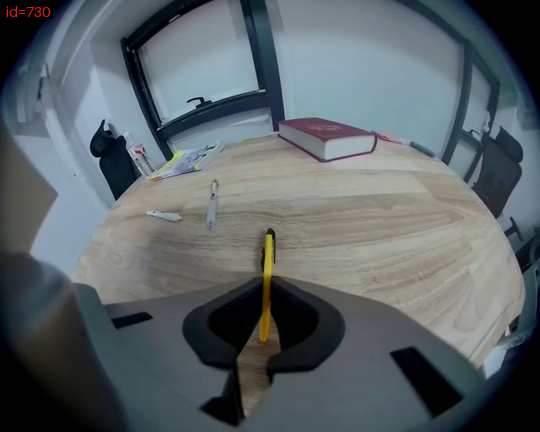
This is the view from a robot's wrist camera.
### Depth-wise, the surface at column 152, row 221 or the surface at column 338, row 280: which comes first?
the surface at column 338, row 280

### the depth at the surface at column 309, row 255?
12.3 centimetres

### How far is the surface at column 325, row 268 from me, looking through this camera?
11.1 centimetres

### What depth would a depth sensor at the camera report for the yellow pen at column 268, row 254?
12.1 centimetres

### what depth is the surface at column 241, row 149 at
39.3 centimetres

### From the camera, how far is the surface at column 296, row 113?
67.4 centimetres

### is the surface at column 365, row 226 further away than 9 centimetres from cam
yes

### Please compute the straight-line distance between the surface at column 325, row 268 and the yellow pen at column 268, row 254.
5.8 centimetres

